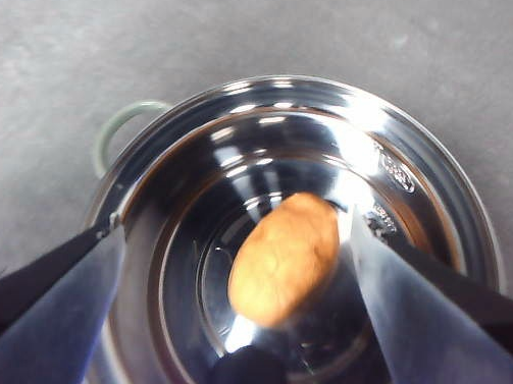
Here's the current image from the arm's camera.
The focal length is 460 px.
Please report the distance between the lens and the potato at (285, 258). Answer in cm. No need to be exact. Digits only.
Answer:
29
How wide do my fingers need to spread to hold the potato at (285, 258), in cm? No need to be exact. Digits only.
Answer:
6
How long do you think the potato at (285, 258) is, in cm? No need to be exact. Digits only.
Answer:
9
